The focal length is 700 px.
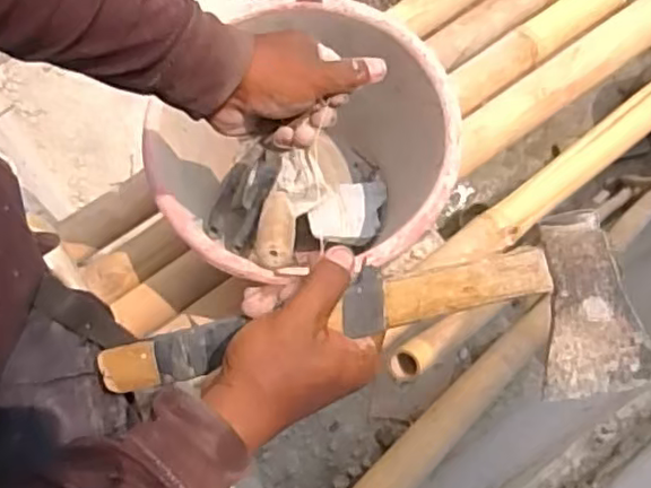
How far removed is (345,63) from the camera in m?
0.510

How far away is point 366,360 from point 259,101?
7.29 inches

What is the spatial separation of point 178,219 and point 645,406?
0.652 metres

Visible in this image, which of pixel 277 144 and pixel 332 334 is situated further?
pixel 277 144

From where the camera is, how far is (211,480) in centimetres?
36.9

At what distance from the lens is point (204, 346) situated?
1.455 feet

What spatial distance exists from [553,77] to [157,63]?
0.596 m

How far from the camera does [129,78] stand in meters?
0.439

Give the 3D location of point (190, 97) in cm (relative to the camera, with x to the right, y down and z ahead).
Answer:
(-8.9, -9.6, 45.6)

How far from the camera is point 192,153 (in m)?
0.735

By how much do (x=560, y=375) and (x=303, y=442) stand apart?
1.051 m

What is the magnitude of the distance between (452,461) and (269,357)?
1035 mm

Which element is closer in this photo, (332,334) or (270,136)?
(332,334)

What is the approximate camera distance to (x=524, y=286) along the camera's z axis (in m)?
0.391

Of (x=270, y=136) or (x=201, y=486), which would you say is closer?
(x=201, y=486)

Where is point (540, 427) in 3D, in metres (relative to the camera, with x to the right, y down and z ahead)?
(0.377, 0.325, 1.273)

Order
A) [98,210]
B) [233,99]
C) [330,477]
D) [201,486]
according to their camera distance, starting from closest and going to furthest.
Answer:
[201,486] < [233,99] < [98,210] < [330,477]

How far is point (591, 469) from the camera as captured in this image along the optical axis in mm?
864

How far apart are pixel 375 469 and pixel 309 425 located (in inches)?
14.89

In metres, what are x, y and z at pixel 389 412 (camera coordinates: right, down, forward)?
(0.122, 0.331, 1.385)

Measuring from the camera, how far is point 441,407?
3.778 ft

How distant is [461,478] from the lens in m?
1.223

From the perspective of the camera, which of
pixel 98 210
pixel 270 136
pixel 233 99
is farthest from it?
pixel 98 210
